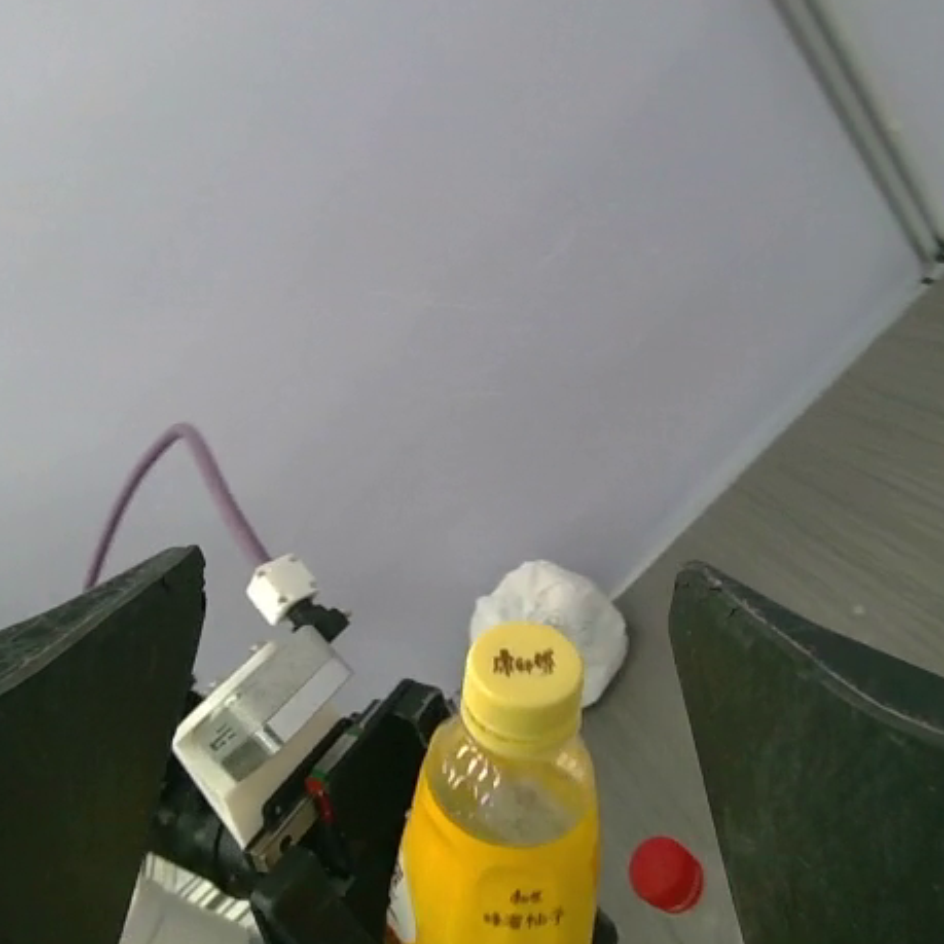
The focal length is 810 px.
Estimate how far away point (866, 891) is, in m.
0.079
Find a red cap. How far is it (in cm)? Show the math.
Location: (665, 873)
Endpoints: (666, 838), (666, 912)
Span in pixels = 912 - 838 = 74 px
Actual span: about 3.3 cm
Depth = focal length * actual span / span in pixels = 810 * 3.3 / 74 = 36.1 cm
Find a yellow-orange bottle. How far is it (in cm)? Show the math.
Location: (496, 879)
Endpoints: (414, 796), (595, 796)
Span in pixels = 595 - 414 = 181 px
Actual span: about 5.2 cm
Depth = focal length * actual span / span in pixels = 810 * 5.2 / 181 = 23.3 cm
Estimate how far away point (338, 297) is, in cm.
74.0
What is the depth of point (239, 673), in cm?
25.6
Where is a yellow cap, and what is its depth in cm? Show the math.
Location: (523, 671)
Endpoints: (516, 755), (528, 624)
Span in pixels = sqrt((528 - 516)^2 + (755 - 624)^2) = 132 px
Actual span: about 3.3 cm
Depth = focal length * actual span / span in pixels = 810 * 3.3 / 132 = 20.2 cm
